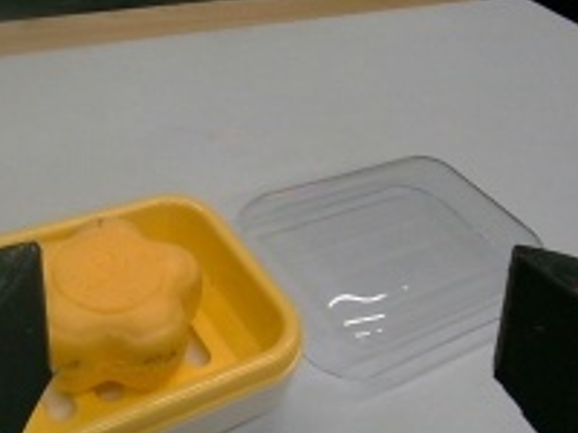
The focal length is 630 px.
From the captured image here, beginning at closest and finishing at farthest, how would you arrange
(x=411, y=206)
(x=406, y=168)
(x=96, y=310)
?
(x=96, y=310), (x=411, y=206), (x=406, y=168)

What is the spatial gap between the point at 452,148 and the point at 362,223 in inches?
4.21

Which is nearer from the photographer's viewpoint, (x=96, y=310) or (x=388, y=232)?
(x=96, y=310)

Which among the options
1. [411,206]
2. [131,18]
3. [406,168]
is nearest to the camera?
[411,206]

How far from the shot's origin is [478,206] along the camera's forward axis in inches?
13.97

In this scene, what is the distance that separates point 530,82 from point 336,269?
11.19 inches

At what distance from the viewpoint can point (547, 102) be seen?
1.552 feet

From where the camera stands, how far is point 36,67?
1.242ft

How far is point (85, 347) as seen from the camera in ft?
0.599

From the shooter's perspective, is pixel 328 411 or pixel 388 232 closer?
pixel 328 411

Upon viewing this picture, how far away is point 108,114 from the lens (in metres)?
0.354

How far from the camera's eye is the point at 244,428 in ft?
0.715

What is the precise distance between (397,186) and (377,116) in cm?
7.2

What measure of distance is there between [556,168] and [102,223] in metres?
0.294

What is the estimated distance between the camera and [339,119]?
398mm

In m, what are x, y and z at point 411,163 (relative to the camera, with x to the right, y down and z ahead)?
(0.069, -0.030, 0.372)

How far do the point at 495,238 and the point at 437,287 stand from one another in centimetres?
5.7

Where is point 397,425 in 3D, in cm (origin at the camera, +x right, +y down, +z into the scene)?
(3.9, 7.7, 23.3)

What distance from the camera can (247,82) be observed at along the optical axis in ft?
1.355

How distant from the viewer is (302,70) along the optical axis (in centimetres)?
43.9

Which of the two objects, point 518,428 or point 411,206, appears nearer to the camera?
point 518,428

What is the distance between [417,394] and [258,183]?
0.450 feet

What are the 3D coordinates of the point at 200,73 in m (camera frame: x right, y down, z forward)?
(-0.059, -0.093, 0.411)
